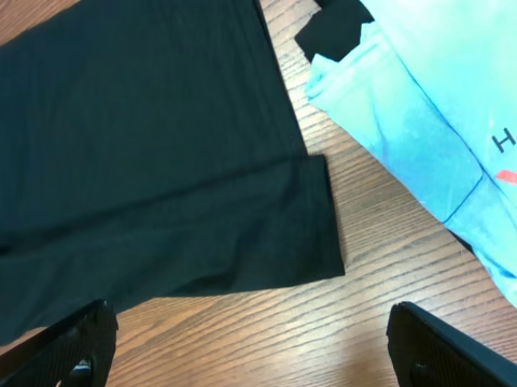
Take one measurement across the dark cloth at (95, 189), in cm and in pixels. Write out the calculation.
Actual size ≈ 30.4 cm
Edges: (50, 21), (127, 307)
Size in pixels = √((127 − 50)² + (307 − 21)²) = 296 px
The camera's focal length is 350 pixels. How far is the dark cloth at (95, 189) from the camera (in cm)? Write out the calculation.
Distance from the camera = focal length × actual size ÷ size in pixels = 350 × 30.4 ÷ 296 = 35.9 cm
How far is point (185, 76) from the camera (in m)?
0.320
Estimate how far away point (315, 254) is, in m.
0.328
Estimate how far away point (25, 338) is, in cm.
42.2
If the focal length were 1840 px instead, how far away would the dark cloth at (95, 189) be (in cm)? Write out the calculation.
Distance from the camera = focal length × actual size ÷ size in pixels = 1840 × 30.4 ÷ 296 = 189.0 cm
